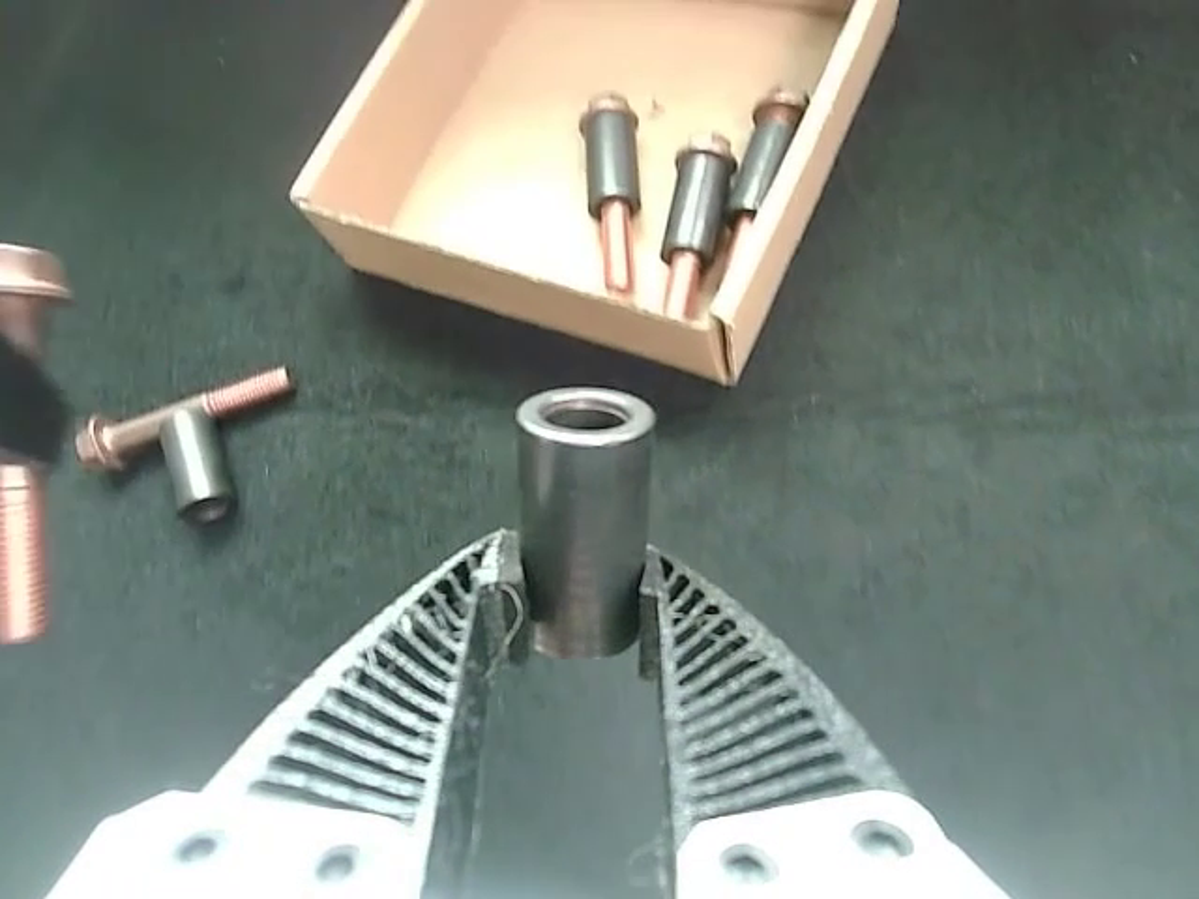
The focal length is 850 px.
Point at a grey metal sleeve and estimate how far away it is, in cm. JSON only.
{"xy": [587, 510], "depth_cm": 11.7}
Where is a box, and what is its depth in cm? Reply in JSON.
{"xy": [497, 278], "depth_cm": 26.7}
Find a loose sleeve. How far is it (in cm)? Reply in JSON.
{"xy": [193, 465], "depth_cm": 28.3}
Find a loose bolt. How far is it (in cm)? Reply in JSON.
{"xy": [139, 433], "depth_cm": 29.6}
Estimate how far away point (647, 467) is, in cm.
12.1
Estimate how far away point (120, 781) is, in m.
0.269
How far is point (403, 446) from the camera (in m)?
0.292
